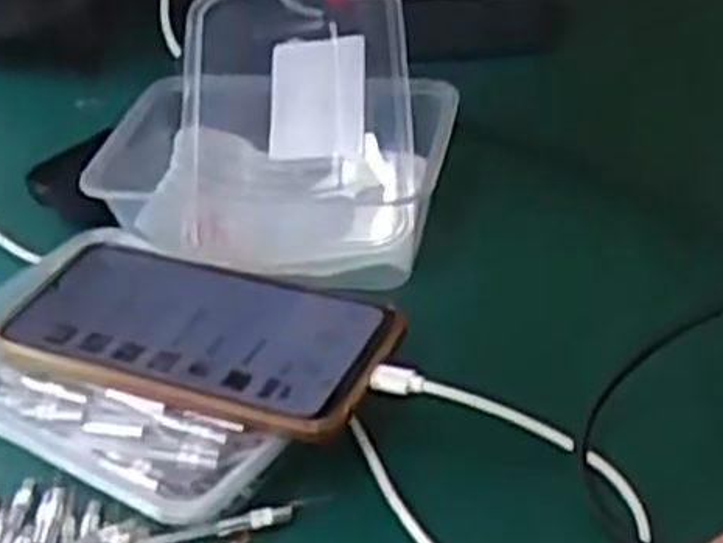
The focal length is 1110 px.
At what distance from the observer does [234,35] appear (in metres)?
0.672

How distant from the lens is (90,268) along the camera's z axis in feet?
1.718

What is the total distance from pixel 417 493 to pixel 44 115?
0.472 m

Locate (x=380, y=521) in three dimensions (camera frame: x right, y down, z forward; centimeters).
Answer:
(0.7, 9.7, 43.4)

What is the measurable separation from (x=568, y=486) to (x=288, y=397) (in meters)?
0.113

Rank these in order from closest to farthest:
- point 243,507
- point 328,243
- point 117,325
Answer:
point 243,507, point 117,325, point 328,243

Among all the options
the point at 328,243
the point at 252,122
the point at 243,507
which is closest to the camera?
the point at 243,507

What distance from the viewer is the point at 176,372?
0.452m

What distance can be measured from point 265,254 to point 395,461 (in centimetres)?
15.5

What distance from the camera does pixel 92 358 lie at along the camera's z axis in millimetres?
466

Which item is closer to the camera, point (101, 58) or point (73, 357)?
point (73, 357)

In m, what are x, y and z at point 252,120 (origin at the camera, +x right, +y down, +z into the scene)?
(-0.064, -0.089, 0.653)

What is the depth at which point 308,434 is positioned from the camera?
420 mm

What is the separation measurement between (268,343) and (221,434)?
0.042 metres

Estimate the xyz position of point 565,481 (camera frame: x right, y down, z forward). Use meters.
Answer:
(0.079, 0.081, 0.428)

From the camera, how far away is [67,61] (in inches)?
30.99

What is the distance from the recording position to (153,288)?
0.500 m

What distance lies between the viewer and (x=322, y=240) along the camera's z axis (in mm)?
562

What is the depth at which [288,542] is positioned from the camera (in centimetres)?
43.0

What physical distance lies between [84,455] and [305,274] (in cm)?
16.3

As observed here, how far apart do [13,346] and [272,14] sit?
0.281 m

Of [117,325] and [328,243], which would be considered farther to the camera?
[328,243]

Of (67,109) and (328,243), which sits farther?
(67,109)
